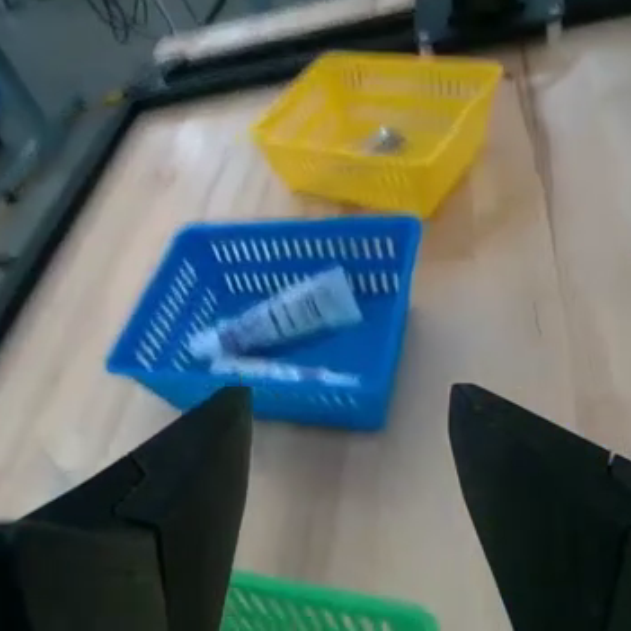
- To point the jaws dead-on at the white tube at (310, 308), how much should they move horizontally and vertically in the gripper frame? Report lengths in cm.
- left: 0.6 centimetres, down: 5.7 centimetres
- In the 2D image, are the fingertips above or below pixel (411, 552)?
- above
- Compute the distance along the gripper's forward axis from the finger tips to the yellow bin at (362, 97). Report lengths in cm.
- 39.6 centimetres
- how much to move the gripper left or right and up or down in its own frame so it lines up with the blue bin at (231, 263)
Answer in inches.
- left: 2.2 inches, down: 1.6 inches
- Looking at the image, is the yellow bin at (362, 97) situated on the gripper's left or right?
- right
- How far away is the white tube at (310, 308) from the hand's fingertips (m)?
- 0.228 metres
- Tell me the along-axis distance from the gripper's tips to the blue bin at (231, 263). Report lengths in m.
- 0.263 metres
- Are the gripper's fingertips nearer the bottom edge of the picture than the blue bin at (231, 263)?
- yes
